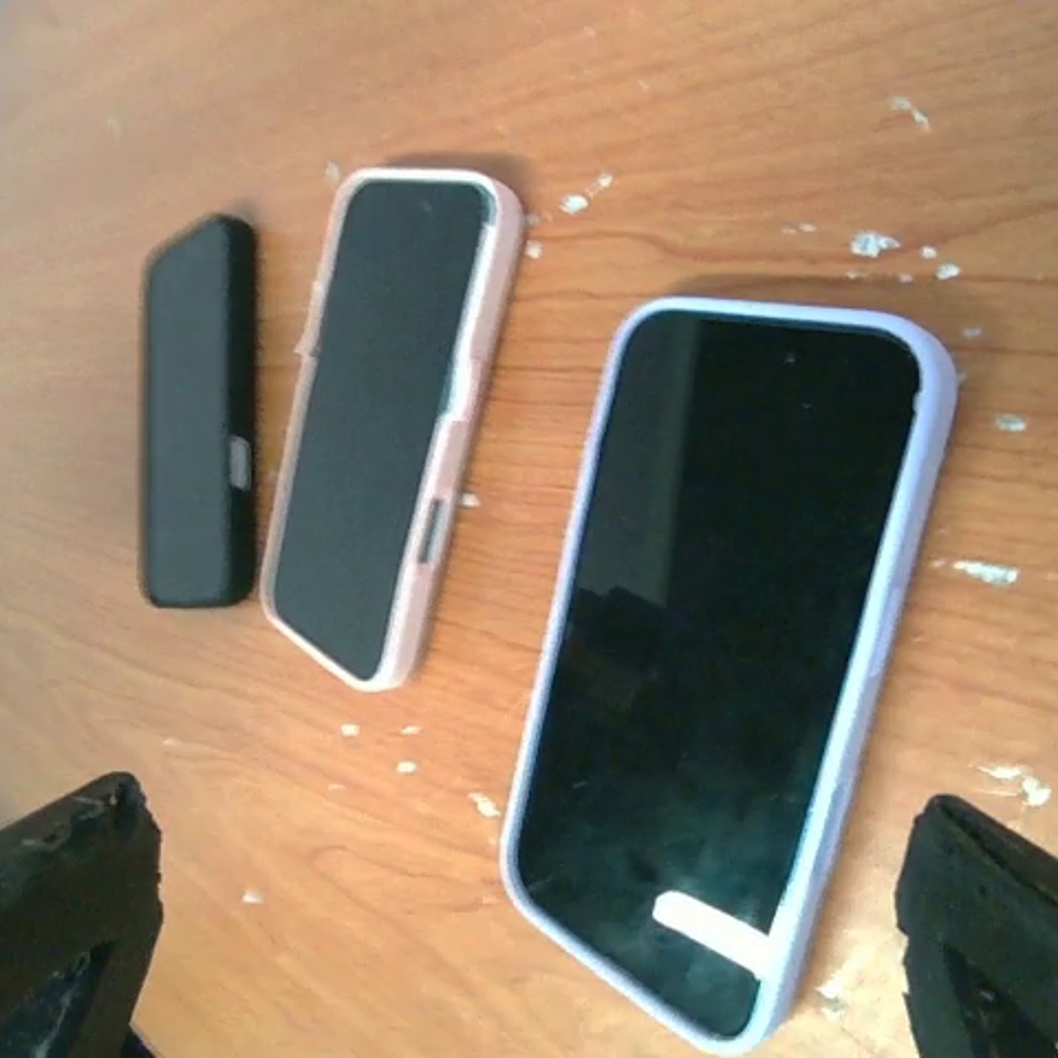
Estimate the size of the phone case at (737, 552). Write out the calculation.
Actual size ≈ 15.1 cm
Edge pixels: (624, 993), (801, 306)
Size in the image = √((801 − 624)² + (993 − 306)²) = 709 px
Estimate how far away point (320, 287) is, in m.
0.28
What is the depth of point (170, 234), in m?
0.38
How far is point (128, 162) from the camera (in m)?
0.42
